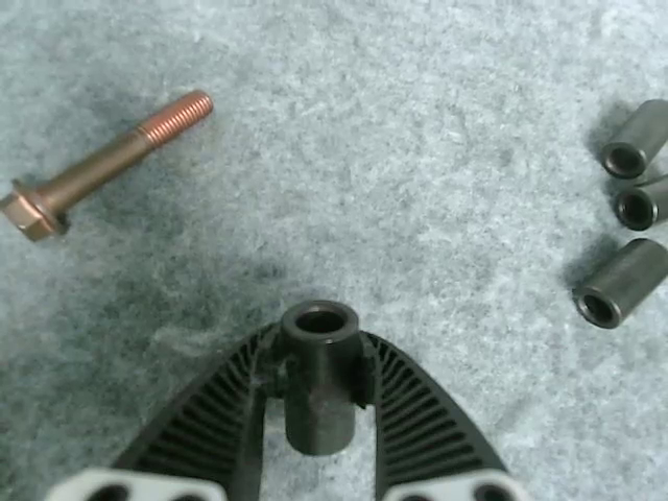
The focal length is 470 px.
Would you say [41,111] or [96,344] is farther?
[41,111]

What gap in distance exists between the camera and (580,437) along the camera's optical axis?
152 millimetres

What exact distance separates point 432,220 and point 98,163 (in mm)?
114

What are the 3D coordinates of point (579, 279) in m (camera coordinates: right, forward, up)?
(0.086, 0.175, -0.010)

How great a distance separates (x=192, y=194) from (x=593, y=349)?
14.8 centimetres

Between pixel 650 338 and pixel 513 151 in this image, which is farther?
pixel 513 151

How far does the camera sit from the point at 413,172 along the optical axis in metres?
0.179

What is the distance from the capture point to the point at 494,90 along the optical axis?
202mm

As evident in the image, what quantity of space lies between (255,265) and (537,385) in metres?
0.101

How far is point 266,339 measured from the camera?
116 millimetres

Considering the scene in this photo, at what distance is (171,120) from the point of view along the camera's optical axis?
0.533 feet

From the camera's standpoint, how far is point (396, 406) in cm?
9.5

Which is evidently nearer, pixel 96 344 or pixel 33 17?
pixel 96 344

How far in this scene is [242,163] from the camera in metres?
0.168

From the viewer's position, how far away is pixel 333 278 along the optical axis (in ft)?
0.513

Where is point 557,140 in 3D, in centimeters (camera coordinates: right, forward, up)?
(8.9, 19.8, 4.6)

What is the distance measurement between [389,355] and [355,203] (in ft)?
0.230

